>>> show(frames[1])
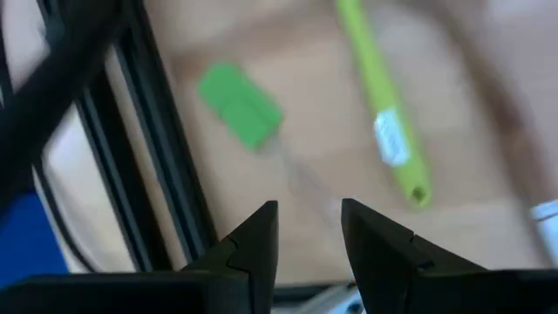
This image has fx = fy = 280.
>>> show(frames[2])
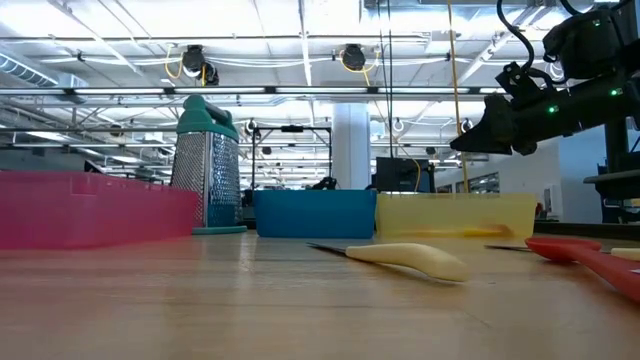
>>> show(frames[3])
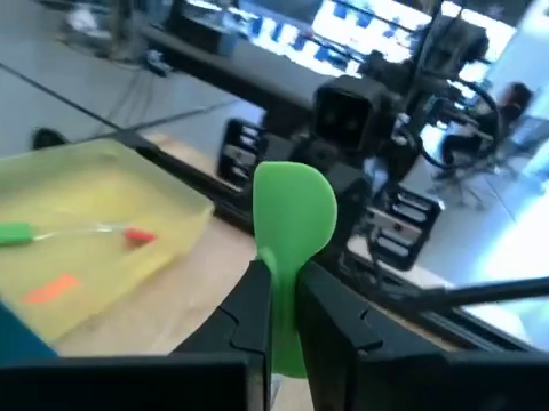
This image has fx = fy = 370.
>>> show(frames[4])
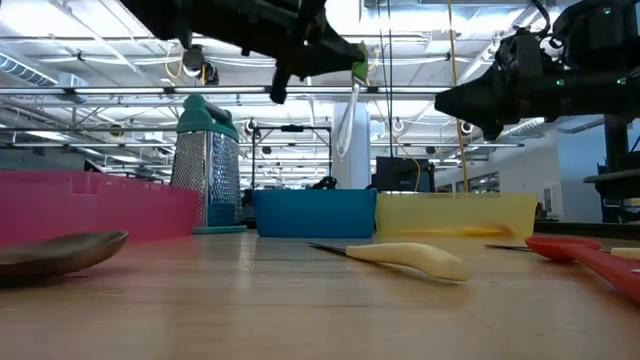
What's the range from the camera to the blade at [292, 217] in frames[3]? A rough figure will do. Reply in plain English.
It's 10 cm away.

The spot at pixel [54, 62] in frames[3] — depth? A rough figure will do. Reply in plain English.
I'd say 317 cm.

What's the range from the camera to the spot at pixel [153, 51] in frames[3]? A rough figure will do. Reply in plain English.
Roughly 89 cm from the viewpoint.

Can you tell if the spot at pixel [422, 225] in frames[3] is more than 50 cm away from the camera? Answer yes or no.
No

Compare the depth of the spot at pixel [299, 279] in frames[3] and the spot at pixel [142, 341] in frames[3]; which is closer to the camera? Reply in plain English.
That would be the spot at pixel [299, 279] in frames[3].

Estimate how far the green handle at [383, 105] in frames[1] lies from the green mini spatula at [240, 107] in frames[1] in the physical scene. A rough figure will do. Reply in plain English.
10 cm

